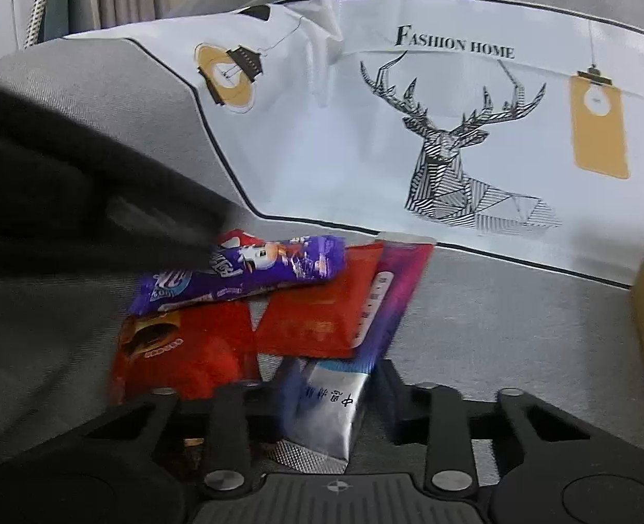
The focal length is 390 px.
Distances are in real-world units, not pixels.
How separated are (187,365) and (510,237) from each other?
23.0cm

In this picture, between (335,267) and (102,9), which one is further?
(102,9)

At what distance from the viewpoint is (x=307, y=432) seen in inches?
5.53

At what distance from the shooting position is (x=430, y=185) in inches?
12.15

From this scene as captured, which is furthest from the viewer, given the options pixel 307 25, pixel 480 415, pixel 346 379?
pixel 307 25

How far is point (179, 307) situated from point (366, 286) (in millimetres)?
104

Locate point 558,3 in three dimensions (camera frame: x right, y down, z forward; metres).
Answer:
(0.262, -0.299, 0.305)

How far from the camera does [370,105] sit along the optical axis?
0.364 meters

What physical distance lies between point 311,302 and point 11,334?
0.529 ft

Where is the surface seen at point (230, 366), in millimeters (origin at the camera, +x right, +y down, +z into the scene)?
(-44, 49, 175)

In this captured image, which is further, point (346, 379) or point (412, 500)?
point (346, 379)

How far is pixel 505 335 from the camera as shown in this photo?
0.189 meters

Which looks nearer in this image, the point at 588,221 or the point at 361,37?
the point at 588,221

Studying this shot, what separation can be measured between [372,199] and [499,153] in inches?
5.07

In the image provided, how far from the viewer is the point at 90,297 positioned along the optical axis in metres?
0.192

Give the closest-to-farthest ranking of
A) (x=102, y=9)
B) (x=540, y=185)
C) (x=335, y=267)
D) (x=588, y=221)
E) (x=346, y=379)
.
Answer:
(x=346, y=379)
(x=335, y=267)
(x=588, y=221)
(x=540, y=185)
(x=102, y=9)

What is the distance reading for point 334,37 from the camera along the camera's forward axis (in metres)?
0.383

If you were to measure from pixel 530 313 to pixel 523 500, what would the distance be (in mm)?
180

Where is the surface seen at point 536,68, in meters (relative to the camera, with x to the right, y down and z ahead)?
(0.217, -0.203, 0.318)

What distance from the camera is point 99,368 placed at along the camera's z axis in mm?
182

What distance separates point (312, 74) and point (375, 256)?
0.848 feet

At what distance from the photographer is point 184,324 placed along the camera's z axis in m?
0.198

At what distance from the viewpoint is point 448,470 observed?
0.058m
